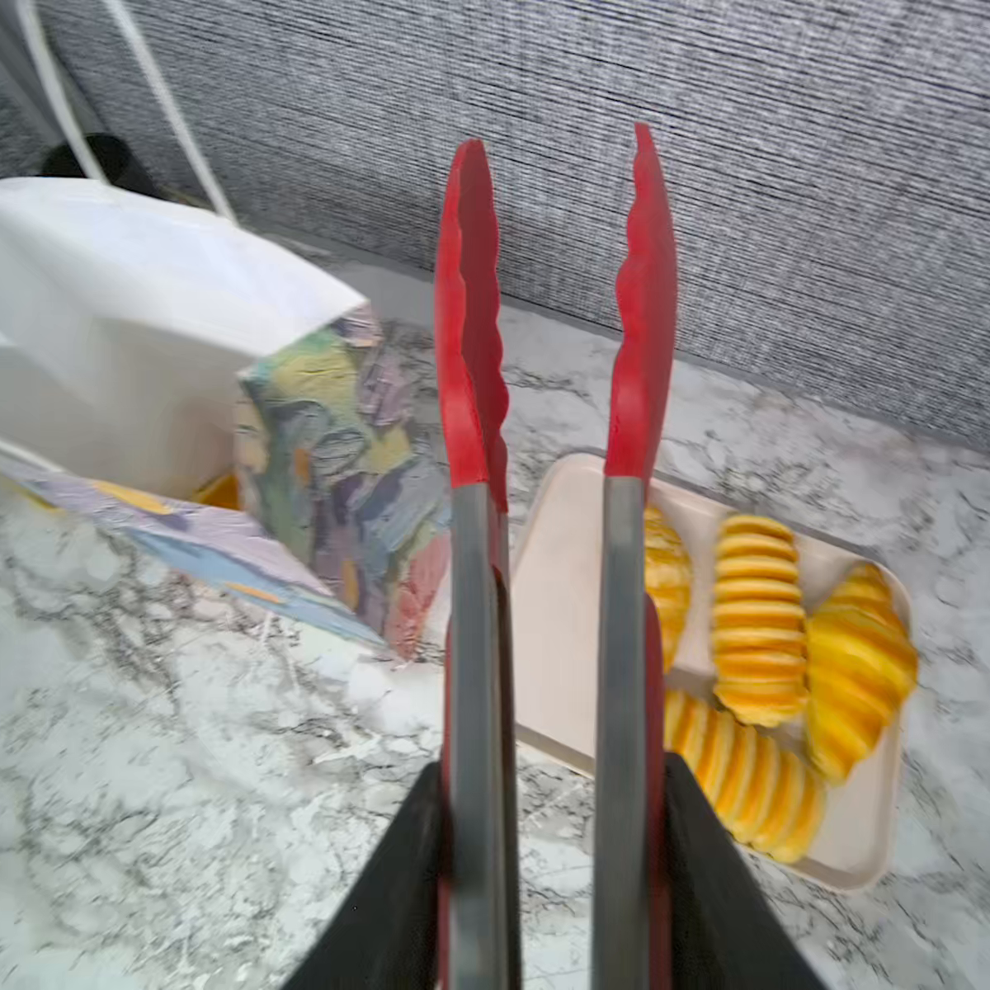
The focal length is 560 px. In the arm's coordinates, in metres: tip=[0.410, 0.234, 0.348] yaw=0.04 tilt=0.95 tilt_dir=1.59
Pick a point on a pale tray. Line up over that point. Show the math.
Pale tray: pixel (554, 554)
Going straight down, the gripper lands at: (537, 795)
Gap right in the picture ≈ 0.012 m
Gap up in the picture ≈ 0.165 m
Picture right, in the arm's axes = (cos(yaw), sin(yaw)) = (cos(0.04), sin(0.04)) = (0.999, 0.040)
Picture up, in the arm's axes = (-sin(yaw), cos(yaw)) = (-0.040, 0.999)
Move = gap right × picture right + gap up × picture up = 0.012 × (0.999, 0.040) + 0.165 × (-0.040, 0.999) = (0.005, 0.165) m
Goal = tip + move = (0.410, 0.234) + (0.005, 0.165) = (0.415, 0.399) m
Distance to move = √(0.005² + 0.165²) = 0.165 m
Lined up already (within 0.02 m)? 0.165 ≥ 0.02, so no
